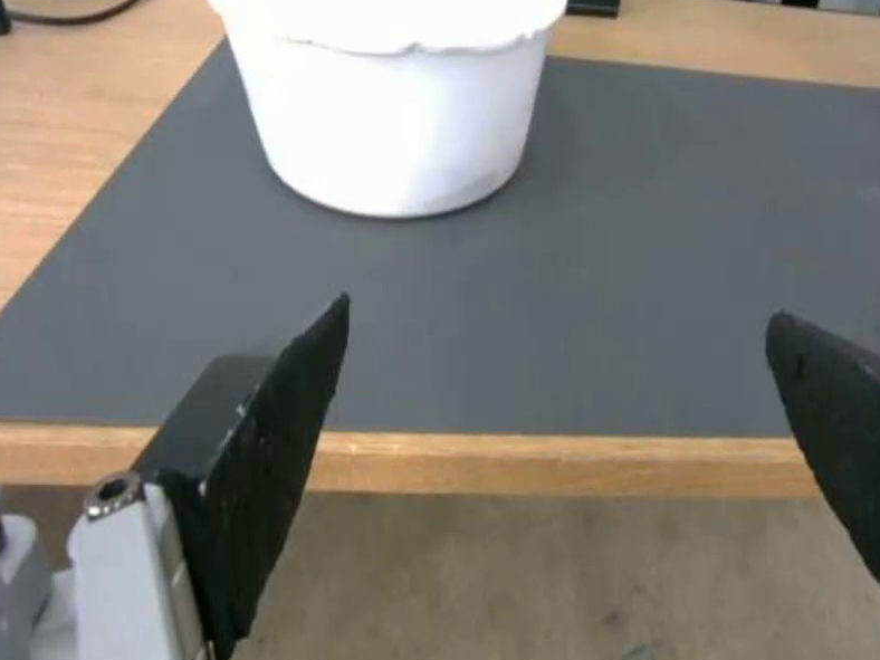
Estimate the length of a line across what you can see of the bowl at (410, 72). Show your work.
Physical span: about 17.5 cm
Opposite edges: (239, 72), (541, 72)
Apparent span = 541 - 239 = 302 px
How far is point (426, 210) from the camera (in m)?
0.338
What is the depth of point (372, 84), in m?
0.284
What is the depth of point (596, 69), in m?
0.539
